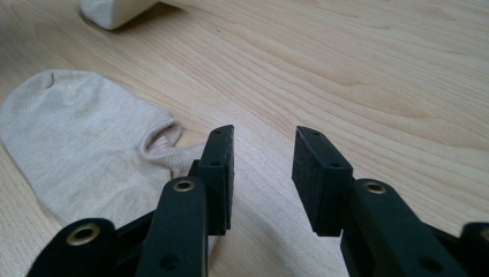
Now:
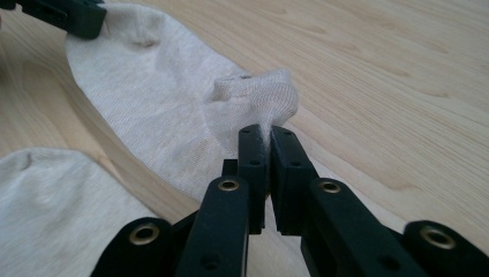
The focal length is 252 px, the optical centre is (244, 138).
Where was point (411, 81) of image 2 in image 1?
[362, 20]
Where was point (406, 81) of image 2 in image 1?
[358, 20]
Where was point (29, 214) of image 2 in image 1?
[57, 111]
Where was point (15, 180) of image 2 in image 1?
[42, 93]
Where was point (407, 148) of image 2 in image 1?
[358, 61]
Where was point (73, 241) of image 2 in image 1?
[94, 125]
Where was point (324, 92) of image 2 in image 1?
[291, 30]
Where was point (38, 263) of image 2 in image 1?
[69, 138]
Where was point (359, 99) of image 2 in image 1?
[319, 33]
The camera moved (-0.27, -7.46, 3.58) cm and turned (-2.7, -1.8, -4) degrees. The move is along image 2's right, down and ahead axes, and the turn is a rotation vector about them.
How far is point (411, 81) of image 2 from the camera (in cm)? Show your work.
Same point in image 1: (362, 20)
Lens distortion: small
With the camera's turn undone = (362, 20) rotated by (2.7, 1.8, 4) degrees = (383, 12)
Parallax in y = 12 − 81 = -69 px
Pixels from centre = 12 − 138 = -126 px
Depth = (focal length × move down − pixels from centre × move ahead) ÷ parallax = (252 × (-7.46) − (-126) × 3.58) ÷ (-69) = (-1879.92 − (-451.08)) ÷ (-69) = -1428.84 ÷ (-69) = 20.7 cm
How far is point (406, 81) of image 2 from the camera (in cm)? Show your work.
Same point in image 1: (358, 20)
Lens distortion: small
With the camera's turn undone = (358, 20) rotated by (2.7, 1.8, 4) degrees = (379, 12)
Parallax in y = 12 − 81 = -69 px
Pixels from centre = 12 − 138 = -126 px
Depth = (focal length × move down − pixels from centre × move ahead) ÷ parallax = (252 × (-7.46) − (-126) × 3.58) ÷ (-69) = (-1879.92 − (-451.08)) ÷ (-69) = -1428.84 ÷ (-69) = 20.7 cm
